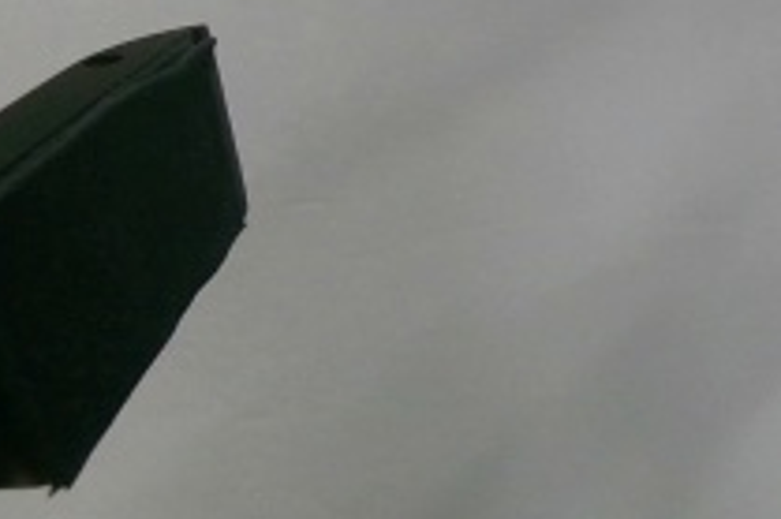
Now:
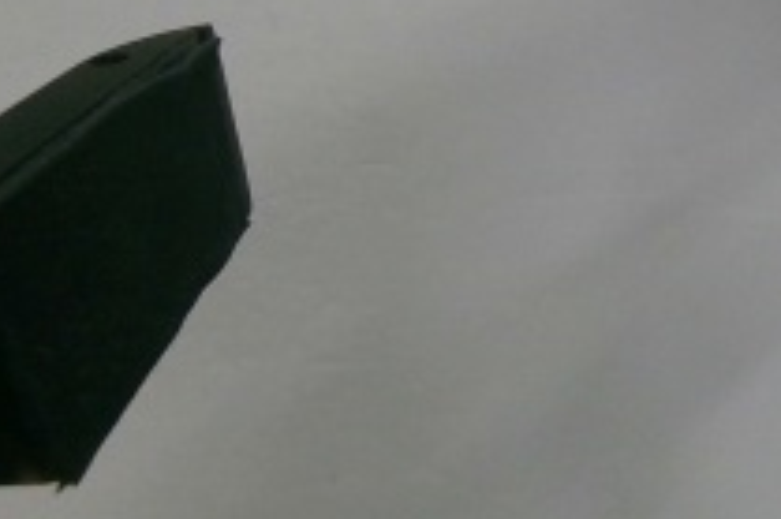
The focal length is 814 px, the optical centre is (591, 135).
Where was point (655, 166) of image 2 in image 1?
[602, 186]
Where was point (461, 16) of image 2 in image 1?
[398, 39]
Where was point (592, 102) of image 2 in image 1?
[535, 122]
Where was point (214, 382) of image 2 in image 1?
[142, 447]
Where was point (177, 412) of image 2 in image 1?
[103, 481]
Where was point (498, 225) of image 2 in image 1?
[436, 261]
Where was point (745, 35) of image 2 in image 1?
[698, 37]
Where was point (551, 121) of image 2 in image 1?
[491, 145]
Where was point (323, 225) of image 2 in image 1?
[254, 273]
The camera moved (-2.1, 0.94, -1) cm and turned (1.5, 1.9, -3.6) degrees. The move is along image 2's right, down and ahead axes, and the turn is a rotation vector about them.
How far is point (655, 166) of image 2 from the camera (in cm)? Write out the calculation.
Same point in image 1: (602, 186)
Lens distortion: small
Corrected for the turn = (602, 186) rotated by (-1.5, -1.9, 3.6) degrees = (571, 207)
Disparity in x = 571 − 655 = -84 px
Pixels from centre = 571 − 591 = -20 px
Depth = (focal length × move right − pixels from centre × move ahead) ÷ disparity = (814 × (-2.1) − (-20) × (-1)) ÷ (-84) = (-1709.4 − 20) ÷ (-84) = -1729.4 ÷ (-84) = 20.6 cm
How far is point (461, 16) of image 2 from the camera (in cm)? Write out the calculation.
Same point in image 1: (398, 39)
Lens distortion: small
Corrected for the turn = (398, 39) rotated by (-1.5, -1.9, 3.6) degrees = (376, 47)
Disparity in x = 376 − 461 = -85 px
Pixels from centre = 376 − 591 = -215 px
Depth = (focal length × move right − pixels from centre × move ahead) ÷ disparity = (814 × (-2.1) − (-215) × (-1)) ÷ (-85) = (-1709.4 − 215) ÷ (-85) = -1924.4 ÷ (-85) = 22.6 cm
